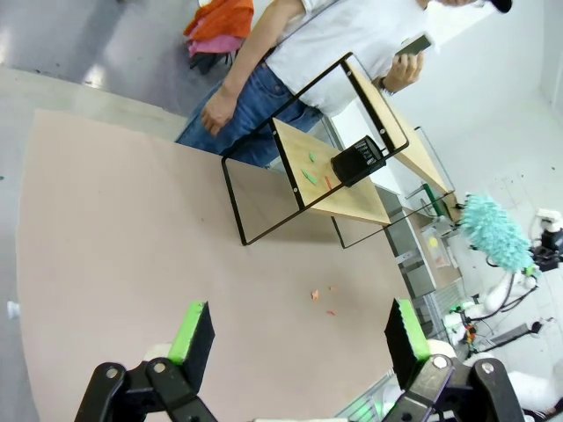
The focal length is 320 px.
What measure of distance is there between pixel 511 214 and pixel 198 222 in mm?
3494

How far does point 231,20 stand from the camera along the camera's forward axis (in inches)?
89.81

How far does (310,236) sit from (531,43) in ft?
10.093

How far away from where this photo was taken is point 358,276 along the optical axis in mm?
904

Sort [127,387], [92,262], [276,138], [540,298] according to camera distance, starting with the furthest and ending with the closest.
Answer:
[540,298], [276,138], [92,262], [127,387]

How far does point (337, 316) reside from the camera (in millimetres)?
737

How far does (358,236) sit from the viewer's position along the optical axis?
40.36 inches

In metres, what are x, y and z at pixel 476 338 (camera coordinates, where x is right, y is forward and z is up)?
(1.628, 2.178, -1.030)

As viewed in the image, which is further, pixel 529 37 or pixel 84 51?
pixel 529 37

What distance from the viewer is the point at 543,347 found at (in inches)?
92.48

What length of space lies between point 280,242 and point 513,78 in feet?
10.838

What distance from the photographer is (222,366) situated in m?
0.452

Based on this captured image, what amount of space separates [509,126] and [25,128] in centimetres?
434.1

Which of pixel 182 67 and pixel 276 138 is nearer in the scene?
pixel 276 138

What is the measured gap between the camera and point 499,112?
2971 millimetres

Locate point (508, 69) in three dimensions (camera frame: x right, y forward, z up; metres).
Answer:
(2.203, 2.287, 1.422)

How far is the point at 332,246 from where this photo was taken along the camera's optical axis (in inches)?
34.38
